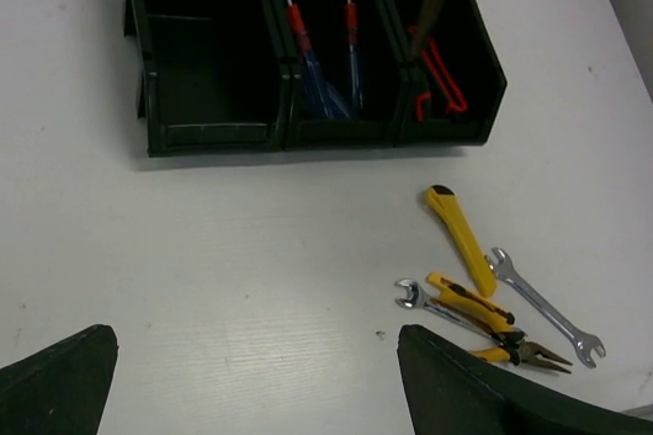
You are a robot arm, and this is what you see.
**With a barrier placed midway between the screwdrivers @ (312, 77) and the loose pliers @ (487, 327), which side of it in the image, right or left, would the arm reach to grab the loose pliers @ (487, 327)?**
right

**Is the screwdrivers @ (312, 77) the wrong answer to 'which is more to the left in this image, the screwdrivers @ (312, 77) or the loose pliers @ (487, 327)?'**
no

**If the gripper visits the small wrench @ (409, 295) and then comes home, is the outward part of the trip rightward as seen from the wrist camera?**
yes

